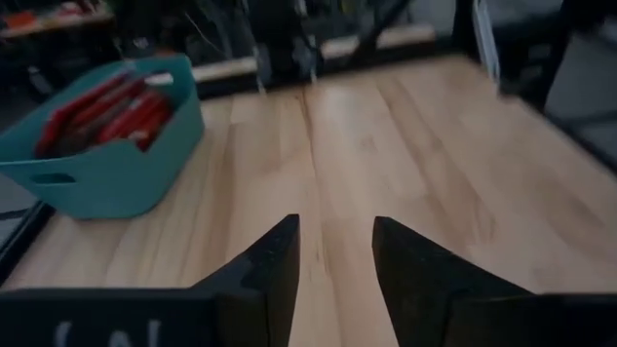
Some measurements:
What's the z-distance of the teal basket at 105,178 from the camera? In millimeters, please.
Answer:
367 millimeters.
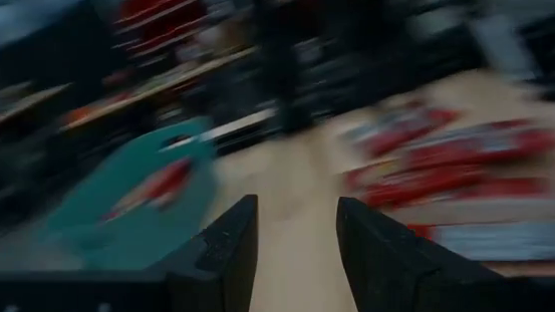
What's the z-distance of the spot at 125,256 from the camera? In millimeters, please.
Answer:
415 millimeters.
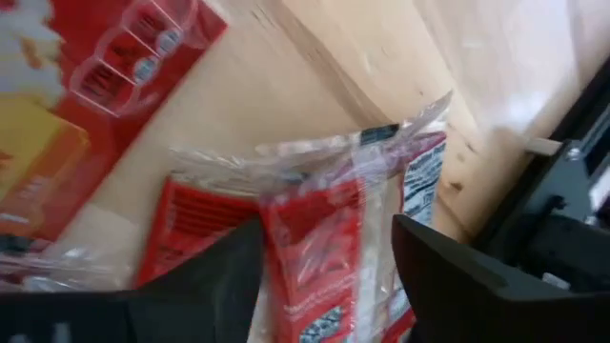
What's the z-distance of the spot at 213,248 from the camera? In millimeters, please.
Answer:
77 millimeters.
